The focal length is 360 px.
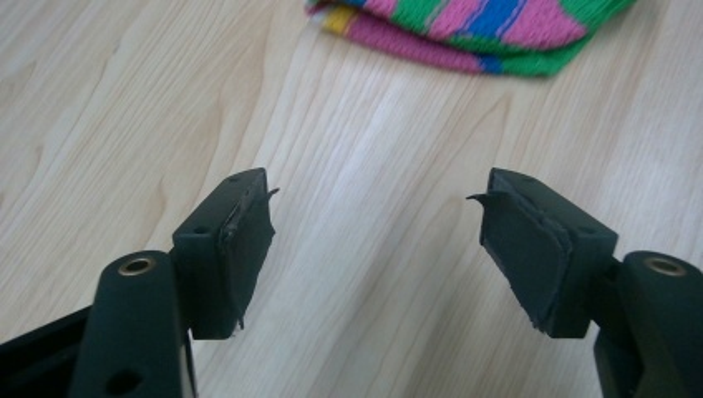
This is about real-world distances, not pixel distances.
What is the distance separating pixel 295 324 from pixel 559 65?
0.149 meters

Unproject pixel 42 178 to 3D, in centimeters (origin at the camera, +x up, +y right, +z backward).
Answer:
(1.2, -17.7, -20.4)

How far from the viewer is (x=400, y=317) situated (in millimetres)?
135

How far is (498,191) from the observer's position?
98mm

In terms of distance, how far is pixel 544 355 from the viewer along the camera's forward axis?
121 mm

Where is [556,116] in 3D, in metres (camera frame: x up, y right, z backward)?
(0.033, 0.081, -0.142)

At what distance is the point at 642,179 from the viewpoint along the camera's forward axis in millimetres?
127

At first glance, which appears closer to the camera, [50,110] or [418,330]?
[418,330]

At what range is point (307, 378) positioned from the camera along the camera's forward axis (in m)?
0.136

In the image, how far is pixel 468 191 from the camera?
0.465ft

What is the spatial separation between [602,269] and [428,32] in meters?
0.127

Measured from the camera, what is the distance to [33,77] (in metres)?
0.238

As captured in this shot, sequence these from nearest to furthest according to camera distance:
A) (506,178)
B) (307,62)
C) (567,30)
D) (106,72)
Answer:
(506,178) < (567,30) < (307,62) < (106,72)

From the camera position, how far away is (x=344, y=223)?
0.150 m

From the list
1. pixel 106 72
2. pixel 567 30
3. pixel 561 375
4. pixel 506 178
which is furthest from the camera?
pixel 106 72

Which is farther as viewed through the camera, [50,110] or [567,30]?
[50,110]

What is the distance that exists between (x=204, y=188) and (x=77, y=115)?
0.112 m

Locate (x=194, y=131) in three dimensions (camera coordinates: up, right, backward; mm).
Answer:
(35, -82, -186)

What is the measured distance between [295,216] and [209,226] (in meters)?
0.083

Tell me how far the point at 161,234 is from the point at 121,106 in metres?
0.089

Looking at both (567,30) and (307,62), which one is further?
(307,62)

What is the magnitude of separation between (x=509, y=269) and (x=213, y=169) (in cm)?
14.1

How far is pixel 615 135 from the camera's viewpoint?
13.4 centimetres
